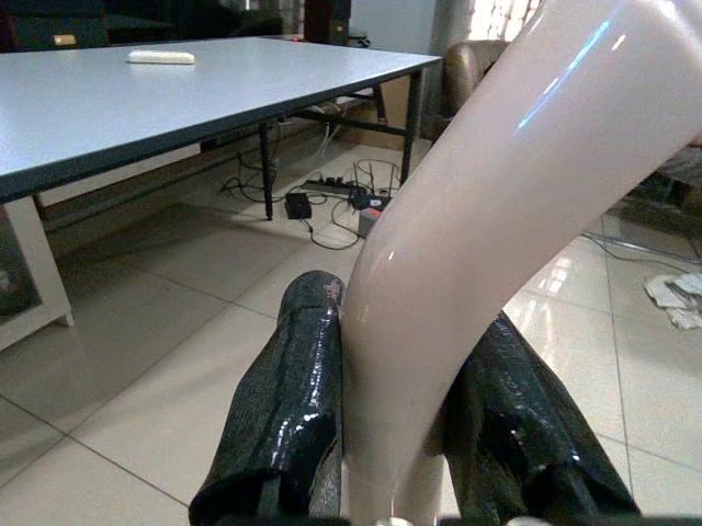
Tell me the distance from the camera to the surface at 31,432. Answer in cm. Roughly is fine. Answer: Around 86 centimetres
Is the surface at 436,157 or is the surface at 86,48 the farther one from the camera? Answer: The surface at 86,48
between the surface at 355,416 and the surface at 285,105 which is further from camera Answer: The surface at 285,105
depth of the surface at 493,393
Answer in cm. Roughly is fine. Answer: Around 6 centimetres
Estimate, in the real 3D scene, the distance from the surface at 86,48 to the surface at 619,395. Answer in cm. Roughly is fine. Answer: Around 145 centimetres
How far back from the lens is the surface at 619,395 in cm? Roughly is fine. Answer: Around 102 centimetres
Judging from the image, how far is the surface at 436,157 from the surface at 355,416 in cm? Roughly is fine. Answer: Around 4 centimetres
